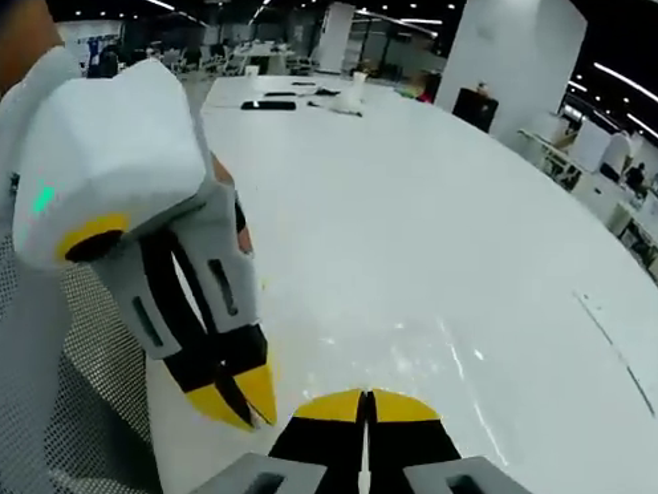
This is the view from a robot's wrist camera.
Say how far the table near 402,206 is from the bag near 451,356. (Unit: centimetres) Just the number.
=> 25.7
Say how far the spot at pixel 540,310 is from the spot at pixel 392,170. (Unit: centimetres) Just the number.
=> 36.9
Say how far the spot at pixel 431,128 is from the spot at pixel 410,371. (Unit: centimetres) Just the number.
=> 90.3
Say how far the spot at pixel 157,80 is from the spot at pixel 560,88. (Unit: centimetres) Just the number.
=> 293.4
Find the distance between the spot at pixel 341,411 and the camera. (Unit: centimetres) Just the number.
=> 8.2
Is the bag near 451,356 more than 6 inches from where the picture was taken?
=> yes
